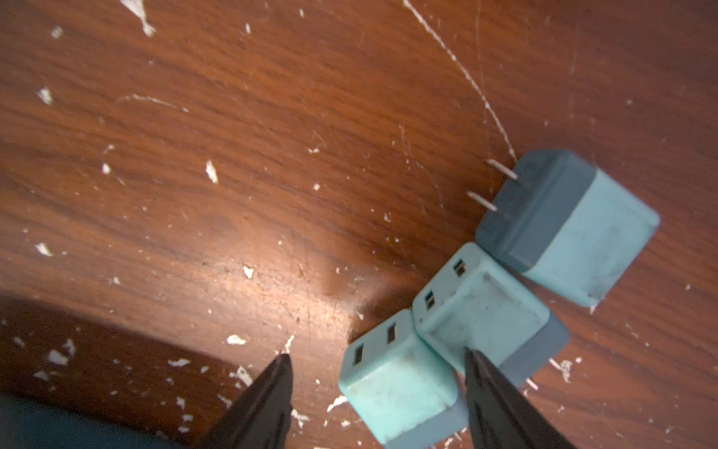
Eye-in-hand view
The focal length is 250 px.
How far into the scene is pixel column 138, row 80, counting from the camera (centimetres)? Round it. 10
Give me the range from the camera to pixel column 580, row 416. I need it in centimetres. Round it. 14
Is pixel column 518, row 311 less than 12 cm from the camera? yep
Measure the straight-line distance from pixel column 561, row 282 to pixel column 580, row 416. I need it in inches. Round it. 4
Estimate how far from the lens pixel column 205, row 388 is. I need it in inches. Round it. 5
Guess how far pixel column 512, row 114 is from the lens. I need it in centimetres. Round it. 10
